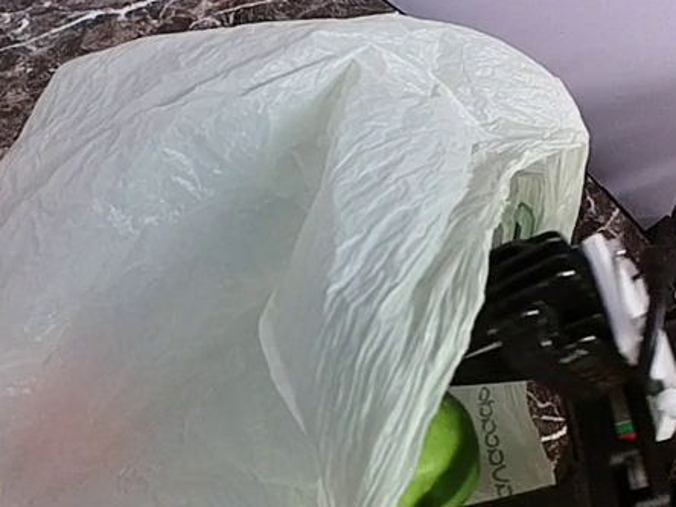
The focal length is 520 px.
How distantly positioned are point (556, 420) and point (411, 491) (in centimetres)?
23.1

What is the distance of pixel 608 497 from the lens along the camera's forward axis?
14.4cm

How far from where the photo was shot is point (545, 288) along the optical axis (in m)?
0.118

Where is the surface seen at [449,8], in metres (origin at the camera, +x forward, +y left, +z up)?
(0.611, -0.142, 0.315)

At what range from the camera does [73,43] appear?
40.6 cm

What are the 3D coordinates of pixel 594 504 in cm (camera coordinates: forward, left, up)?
(14.4, -8.5, -8.1)

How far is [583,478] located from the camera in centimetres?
15.0

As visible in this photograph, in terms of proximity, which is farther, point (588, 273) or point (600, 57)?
point (600, 57)

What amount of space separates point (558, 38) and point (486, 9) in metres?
0.096

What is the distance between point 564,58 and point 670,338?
0.484 metres

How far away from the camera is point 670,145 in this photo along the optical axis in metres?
0.520

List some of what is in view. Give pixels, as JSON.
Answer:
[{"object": "translucent pale green plastic bag", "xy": [171, 303]}]

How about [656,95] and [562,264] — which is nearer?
[562,264]

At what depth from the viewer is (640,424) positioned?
152 mm

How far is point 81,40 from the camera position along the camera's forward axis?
16.17 inches

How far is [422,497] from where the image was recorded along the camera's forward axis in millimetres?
192

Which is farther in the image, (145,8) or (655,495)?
(145,8)

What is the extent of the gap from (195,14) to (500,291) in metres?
0.461
